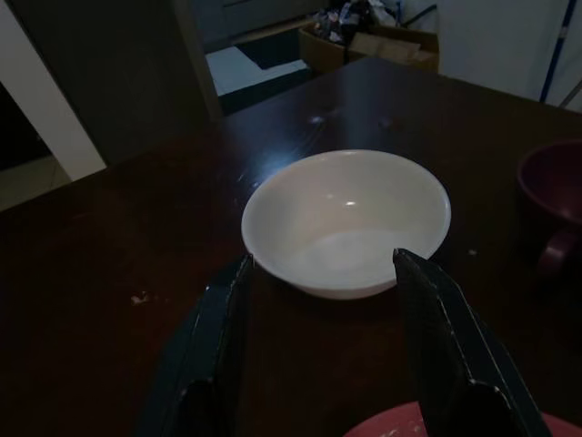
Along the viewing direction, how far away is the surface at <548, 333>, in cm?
23.2 centimetres
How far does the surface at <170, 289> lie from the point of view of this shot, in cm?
31.4 centimetres
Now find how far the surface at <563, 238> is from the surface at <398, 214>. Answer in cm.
11.5 centimetres
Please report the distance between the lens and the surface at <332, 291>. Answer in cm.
23.2 centimetres
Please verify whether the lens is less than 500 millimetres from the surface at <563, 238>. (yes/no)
yes
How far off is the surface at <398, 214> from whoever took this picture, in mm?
308 millimetres
